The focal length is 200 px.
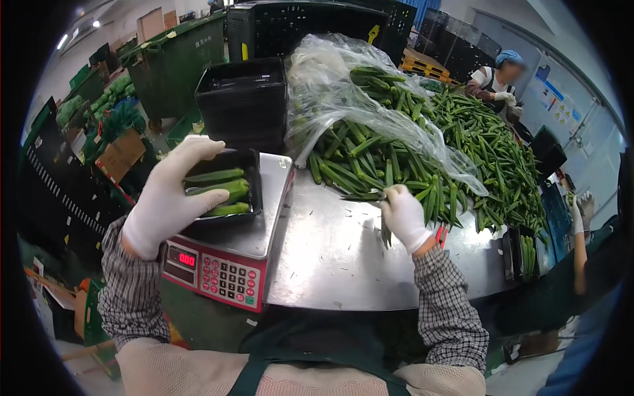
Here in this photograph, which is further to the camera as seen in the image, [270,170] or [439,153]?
[439,153]

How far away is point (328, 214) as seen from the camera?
47.4 cm

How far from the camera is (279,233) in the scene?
435 mm

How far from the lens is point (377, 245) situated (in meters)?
0.45

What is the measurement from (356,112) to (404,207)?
27.8cm

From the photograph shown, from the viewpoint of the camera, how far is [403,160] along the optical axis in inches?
21.22

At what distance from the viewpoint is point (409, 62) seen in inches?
134.69

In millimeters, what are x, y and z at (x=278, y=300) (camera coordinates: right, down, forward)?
(-91, 200, 361)

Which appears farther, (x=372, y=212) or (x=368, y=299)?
(x=372, y=212)

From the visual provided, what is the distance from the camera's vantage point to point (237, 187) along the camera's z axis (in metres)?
0.33

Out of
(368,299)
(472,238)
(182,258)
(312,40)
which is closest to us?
(182,258)

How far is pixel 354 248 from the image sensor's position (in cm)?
43.8

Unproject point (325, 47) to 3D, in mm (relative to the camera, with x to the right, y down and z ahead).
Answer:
(2, -410, 433)

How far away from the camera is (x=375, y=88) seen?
0.55 m

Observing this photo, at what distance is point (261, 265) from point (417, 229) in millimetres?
276

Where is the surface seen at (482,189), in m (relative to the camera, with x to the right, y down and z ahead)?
(0.519, -0.033, 0.517)

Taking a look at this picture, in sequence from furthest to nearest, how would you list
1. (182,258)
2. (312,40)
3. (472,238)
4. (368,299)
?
(472,238) > (312,40) > (368,299) > (182,258)

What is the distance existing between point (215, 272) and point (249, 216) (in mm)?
125

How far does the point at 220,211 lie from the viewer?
31.0cm

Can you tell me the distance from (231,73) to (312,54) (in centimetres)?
21.4

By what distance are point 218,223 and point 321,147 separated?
33.2cm

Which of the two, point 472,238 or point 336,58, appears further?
point 472,238

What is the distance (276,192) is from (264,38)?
2.524ft
